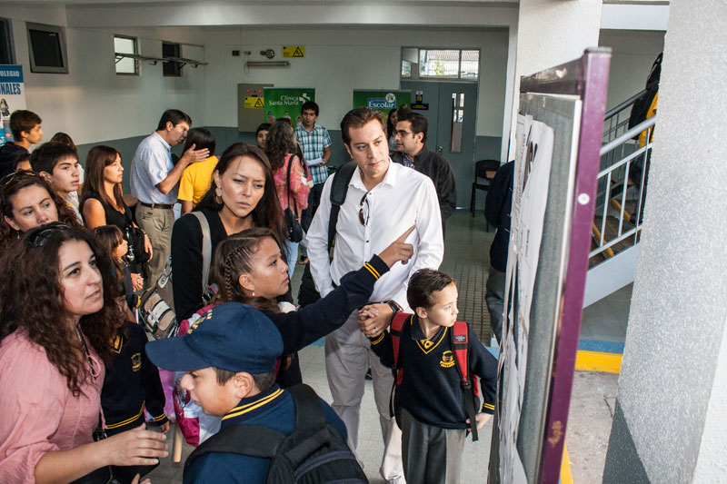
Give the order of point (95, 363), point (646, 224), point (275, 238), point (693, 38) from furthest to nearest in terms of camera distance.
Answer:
point (275, 238) → point (95, 363) → point (646, 224) → point (693, 38)

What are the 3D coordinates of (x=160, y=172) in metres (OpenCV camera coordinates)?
(-2.08, -0.72, 5.66)

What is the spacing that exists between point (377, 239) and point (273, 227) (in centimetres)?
52

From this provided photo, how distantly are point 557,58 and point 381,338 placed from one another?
10.4 ft

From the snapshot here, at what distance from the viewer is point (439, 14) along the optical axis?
7.94 m

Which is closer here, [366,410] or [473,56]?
[366,410]

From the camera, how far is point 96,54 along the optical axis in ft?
32.3

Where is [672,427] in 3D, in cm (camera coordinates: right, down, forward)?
(64, 39, 115)

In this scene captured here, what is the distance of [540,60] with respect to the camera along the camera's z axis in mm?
4582

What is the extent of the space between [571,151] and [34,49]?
9964 mm

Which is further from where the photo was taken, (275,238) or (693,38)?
(275,238)

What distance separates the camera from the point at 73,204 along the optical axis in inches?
187

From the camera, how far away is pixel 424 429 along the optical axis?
8.10 ft

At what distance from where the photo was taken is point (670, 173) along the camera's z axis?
4.27 feet

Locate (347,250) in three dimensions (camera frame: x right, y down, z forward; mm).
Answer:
(-82, 42, 2861)

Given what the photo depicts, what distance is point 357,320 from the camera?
2793 millimetres

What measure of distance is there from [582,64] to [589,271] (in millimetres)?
3651

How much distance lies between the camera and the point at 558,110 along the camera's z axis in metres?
0.66

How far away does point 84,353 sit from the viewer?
75.8 inches

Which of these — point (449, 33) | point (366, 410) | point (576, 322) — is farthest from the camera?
point (449, 33)

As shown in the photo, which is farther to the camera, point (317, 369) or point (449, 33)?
point (449, 33)

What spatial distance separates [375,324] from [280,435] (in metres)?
1.13

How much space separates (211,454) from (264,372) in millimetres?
285
